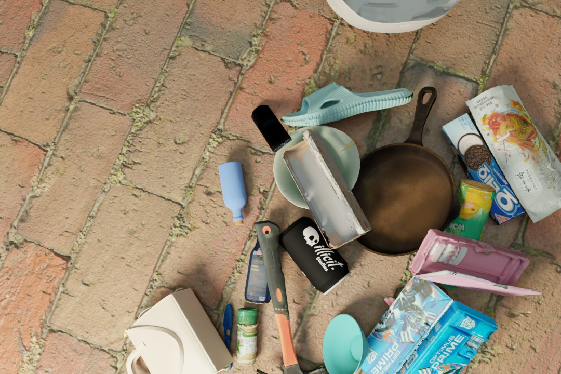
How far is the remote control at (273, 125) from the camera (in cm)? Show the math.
Opposite edges: (256, 107), (283, 146)
True size across the line of sight ≈ 9.7 cm
Size in pixels = √((283 - 256)² + (146 - 107)²) = 47 px
Focal length ≈ 480 px
Depth = focal length · true size / size in pixels = 480 · 9.7 / 47 = 99.1 cm
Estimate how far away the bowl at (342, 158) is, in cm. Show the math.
Opposite edges: (272, 168), (359, 168)
True size across the line of sight ≈ 17.8 cm
Size in pixels = 359 - 272 = 87 px
Depth = focal length · true size / size in pixels = 480 · 17.8 / 87 = 98.2 cm
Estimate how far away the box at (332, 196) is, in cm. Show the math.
Opposite edges: (302, 132), (359, 237)
True size across the line of sight ≈ 22.4 cm
Size in pixels = √((359 - 302)² + (237 - 132)²) = 119 px
Depth = focal length · true size / size in pixels = 480 · 22.4 / 119 = 90.4 cm
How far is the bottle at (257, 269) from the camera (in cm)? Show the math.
Opposite edges: (257, 241), (268, 302)
True size across the line of sight ≈ 12.5 cm
Size in pixels = √((268 - 257)² + (302 - 241)²) = 62 px
Depth = focal length · true size / size in pixels = 480 · 12.5 / 62 = 96.8 cm
